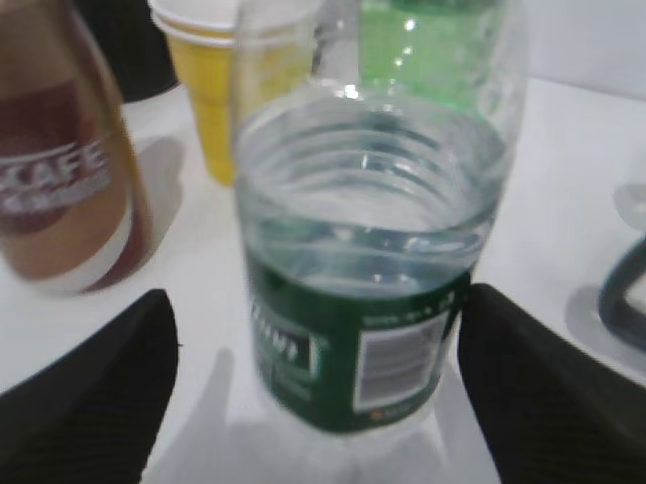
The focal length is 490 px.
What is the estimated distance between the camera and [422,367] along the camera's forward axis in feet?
0.346

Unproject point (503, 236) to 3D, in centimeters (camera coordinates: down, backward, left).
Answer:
(0.5, -21.5, -7.7)

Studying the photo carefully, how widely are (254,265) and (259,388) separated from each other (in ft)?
0.244

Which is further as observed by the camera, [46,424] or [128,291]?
[128,291]

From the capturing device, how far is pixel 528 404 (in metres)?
0.087

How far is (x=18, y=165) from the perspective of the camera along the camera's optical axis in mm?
146

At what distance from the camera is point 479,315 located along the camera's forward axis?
0.353 feet

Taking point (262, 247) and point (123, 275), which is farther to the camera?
point (123, 275)

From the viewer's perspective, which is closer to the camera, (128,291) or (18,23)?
(18,23)

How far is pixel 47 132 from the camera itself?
0.480ft

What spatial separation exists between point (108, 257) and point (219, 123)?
7.3 cm

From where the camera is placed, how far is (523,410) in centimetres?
9.0

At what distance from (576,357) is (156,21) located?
18.7 centimetres

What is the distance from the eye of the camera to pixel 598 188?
244 millimetres

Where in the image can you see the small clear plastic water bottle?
[369, 251]

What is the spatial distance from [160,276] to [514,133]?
0.204 m

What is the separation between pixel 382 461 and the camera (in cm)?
14.3

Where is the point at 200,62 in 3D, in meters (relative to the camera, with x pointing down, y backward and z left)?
(-0.063, -0.195, 0.049)
